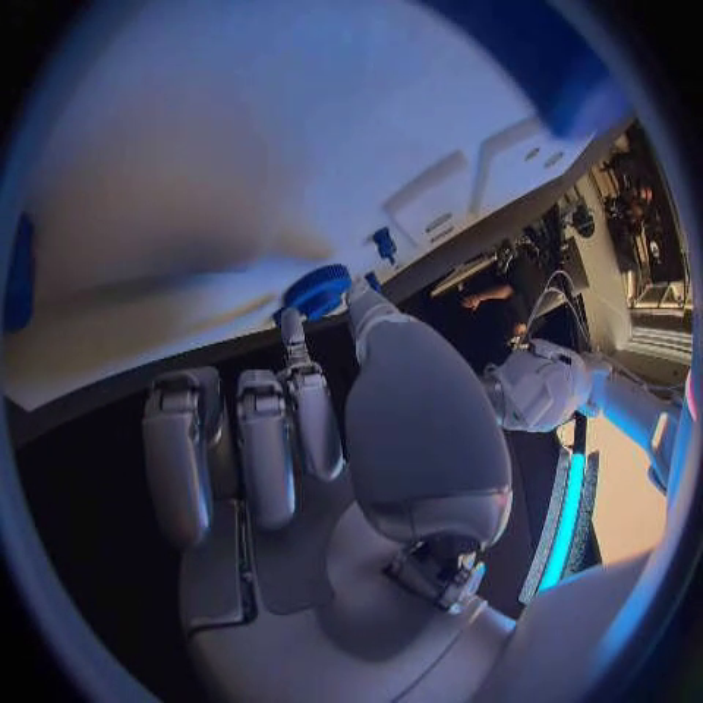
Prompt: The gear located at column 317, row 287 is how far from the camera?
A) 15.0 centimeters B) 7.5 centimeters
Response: A

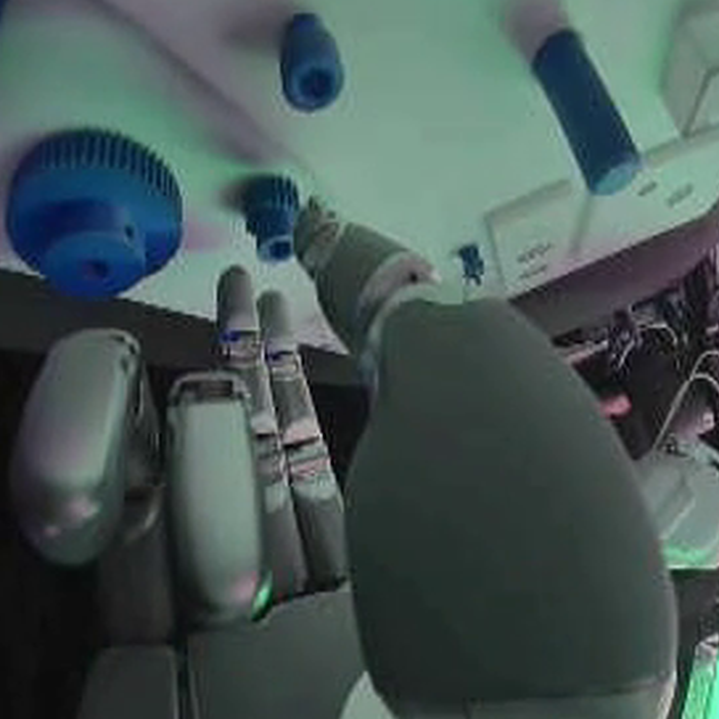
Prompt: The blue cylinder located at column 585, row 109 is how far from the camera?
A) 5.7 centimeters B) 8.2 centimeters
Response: B

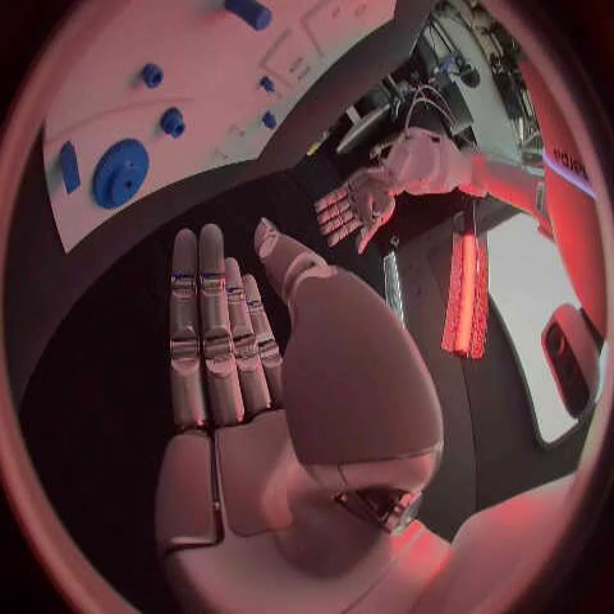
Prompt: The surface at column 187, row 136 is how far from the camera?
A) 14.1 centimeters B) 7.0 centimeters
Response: A

